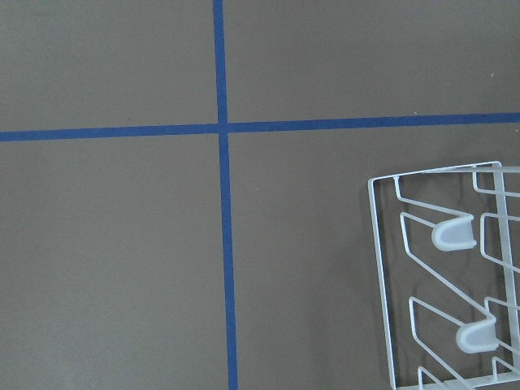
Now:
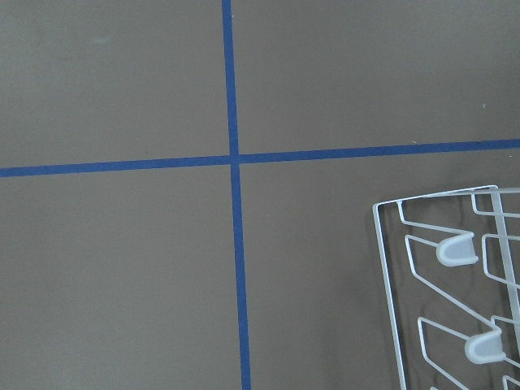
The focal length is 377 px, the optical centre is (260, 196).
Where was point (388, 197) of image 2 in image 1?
[385, 172]
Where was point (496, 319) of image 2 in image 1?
[490, 301]
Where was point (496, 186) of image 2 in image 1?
[499, 163]
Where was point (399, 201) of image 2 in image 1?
[396, 176]
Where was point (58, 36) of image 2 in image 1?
out of view
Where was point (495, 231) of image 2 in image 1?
[495, 211]
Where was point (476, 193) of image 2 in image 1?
[478, 171]
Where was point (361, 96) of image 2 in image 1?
[361, 62]
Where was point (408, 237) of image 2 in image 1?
[403, 215]
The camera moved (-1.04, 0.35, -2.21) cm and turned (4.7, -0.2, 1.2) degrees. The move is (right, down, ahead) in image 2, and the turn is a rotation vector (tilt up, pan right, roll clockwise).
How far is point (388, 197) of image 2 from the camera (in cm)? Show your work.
Match in image 1: (385, 172)
Lens distortion: small
With the camera's turn undone = (385, 172) rotated by (-4.7, 0.2, -1.2) degrees = (386, 200)
Parallax in y = 200 - 197 = 3 px, too small to triangulate
Depth ≈ 41.2 cm
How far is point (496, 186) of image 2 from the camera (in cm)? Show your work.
Match in image 1: (499, 163)
Lens distortion: small
With the camera's turn undone = (499, 163) rotated by (-4.7, 0.2, -1.2) degrees = (499, 189)
Parallax in x = 499 - 496 = 3 px, too small to triangulate
Depth ≈ 40.5 cm
